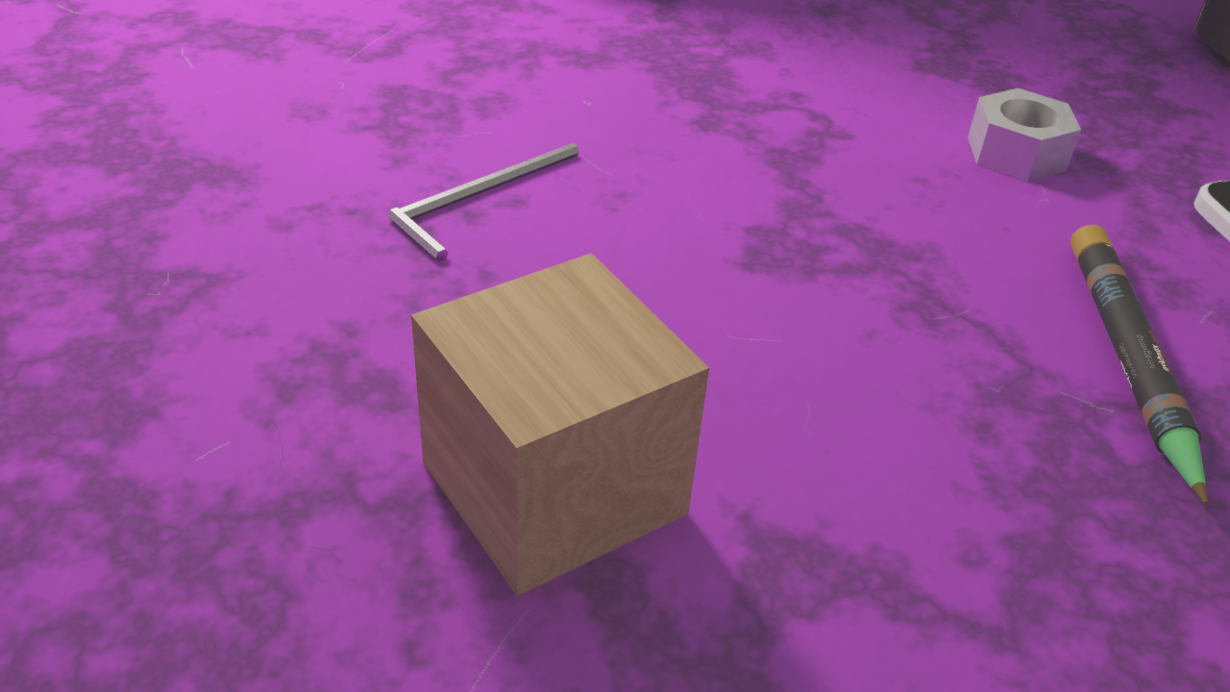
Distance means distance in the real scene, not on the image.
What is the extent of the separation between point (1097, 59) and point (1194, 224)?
0.121m

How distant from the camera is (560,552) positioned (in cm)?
25.9

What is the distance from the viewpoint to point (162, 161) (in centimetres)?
38.6

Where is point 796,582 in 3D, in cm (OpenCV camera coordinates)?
(4.2, 5.5, 26.7)

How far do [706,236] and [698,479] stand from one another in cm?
10.6

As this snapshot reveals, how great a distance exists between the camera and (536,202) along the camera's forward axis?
37.9 cm

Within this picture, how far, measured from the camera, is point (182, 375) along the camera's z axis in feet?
1.011

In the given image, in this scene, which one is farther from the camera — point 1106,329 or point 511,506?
point 1106,329

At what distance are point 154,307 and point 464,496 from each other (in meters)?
0.123

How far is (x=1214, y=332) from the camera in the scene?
0.346 meters

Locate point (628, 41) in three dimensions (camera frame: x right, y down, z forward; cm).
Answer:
(0.6, -12.4, 47.1)

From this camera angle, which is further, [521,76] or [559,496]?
[521,76]

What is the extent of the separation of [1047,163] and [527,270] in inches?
7.51

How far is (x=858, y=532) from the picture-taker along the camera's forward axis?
0.279 m

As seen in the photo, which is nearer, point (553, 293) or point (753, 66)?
point (553, 293)

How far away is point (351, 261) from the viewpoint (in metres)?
0.350

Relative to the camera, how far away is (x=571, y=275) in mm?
272
